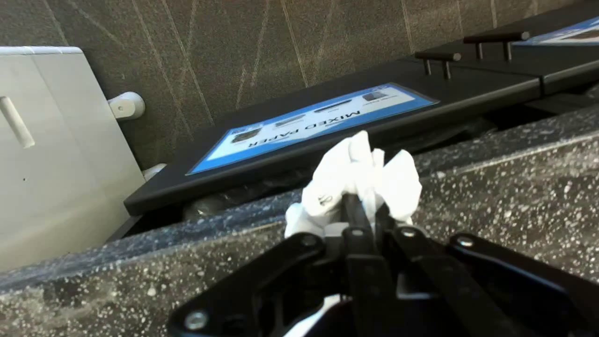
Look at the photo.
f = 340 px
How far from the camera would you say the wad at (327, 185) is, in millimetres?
About 163 mm.
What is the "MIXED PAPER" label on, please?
On a black lid
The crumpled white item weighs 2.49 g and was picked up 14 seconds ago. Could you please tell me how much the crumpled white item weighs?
The crumpled white item weighs 2.49 g.
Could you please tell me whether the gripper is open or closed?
Closed on a white wad
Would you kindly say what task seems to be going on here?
The robot seems to be putting a crumpled white wad into a mixed paper bin.
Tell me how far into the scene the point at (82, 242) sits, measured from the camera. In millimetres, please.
About 746 mm.
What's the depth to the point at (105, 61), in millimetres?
About 987 mm.
